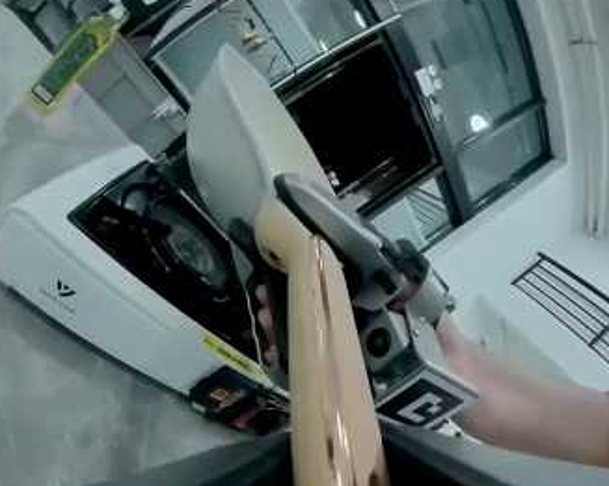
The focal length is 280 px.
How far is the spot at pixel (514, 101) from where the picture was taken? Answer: The spot at pixel (514, 101) appears at a camera distance of 3.62 m.
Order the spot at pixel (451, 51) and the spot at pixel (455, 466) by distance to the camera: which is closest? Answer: Of the spot at pixel (451, 51) and the spot at pixel (455, 466), the lower depth value goes to the spot at pixel (455, 466).
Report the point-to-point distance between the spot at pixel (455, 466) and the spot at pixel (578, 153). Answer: As the crow flies, the spot at pixel (455, 466) to the spot at pixel (578, 153) is 6.04 m.
